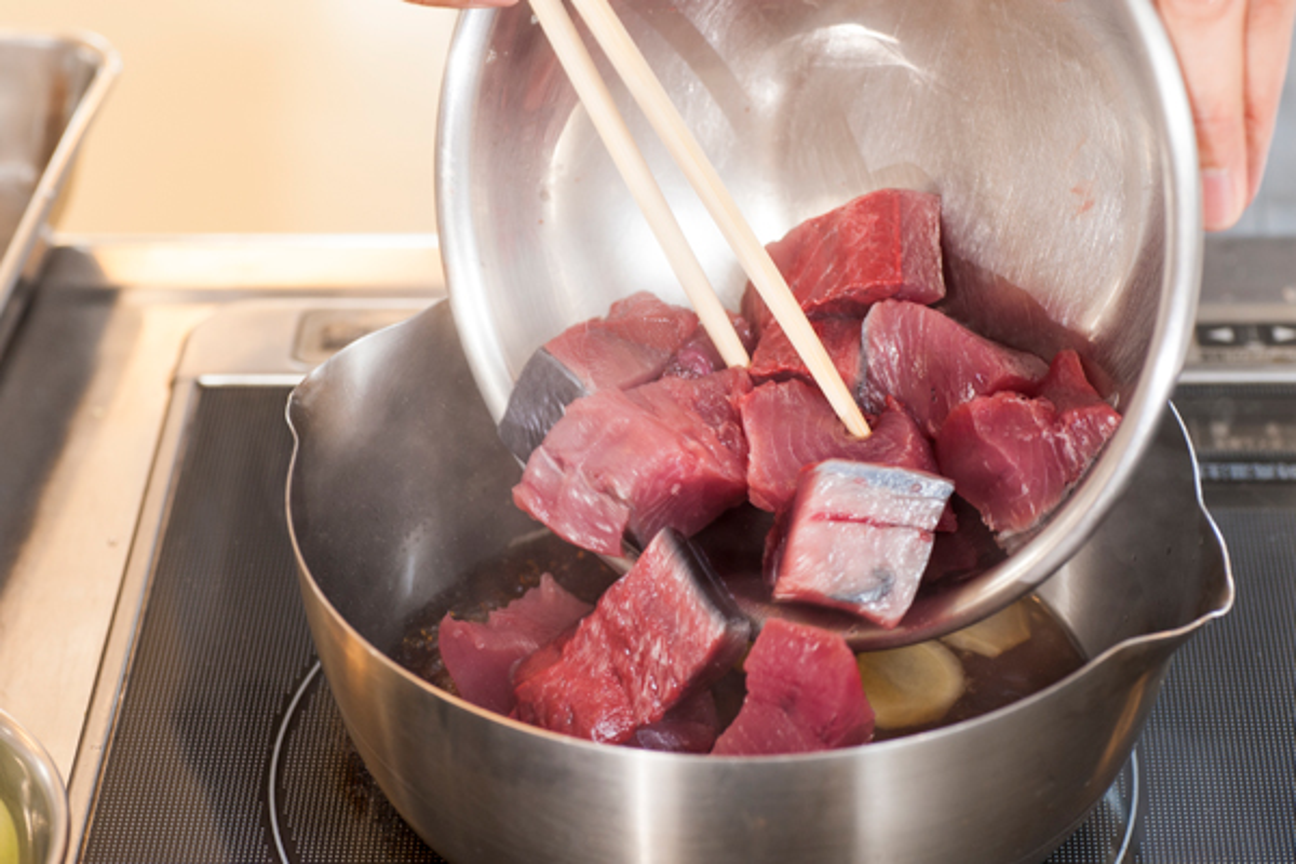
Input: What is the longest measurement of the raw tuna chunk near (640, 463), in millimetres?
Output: I'd say 50 mm.
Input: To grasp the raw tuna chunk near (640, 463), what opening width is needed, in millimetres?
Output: Something like 34 mm.
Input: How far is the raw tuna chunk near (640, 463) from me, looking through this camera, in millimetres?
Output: Its depth is about 397 mm.
